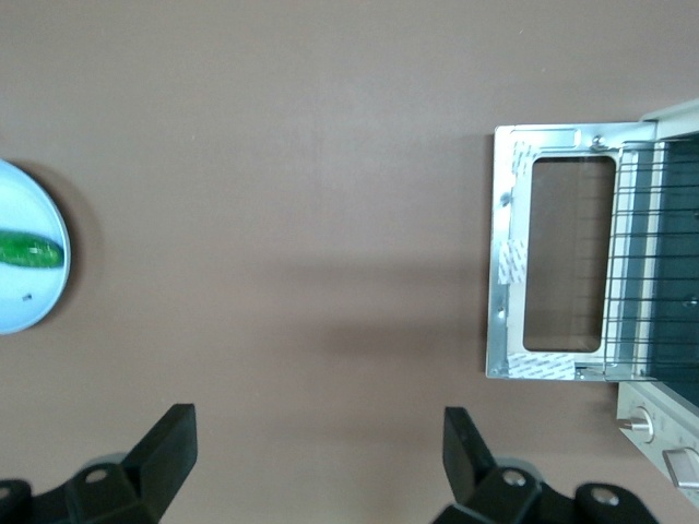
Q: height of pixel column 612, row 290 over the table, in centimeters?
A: It's 3.7 cm up.
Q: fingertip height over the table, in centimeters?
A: The tips are 37.1 cm up.
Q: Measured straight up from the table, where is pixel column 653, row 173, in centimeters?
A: It's 4.5 cm up.
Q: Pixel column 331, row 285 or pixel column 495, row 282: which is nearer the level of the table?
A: It's pixel column 331, row 285.
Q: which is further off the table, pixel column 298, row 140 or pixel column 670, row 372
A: It's pixel column 670, row 372.
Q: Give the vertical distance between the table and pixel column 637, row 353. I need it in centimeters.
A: Its height is 4.1 cm.
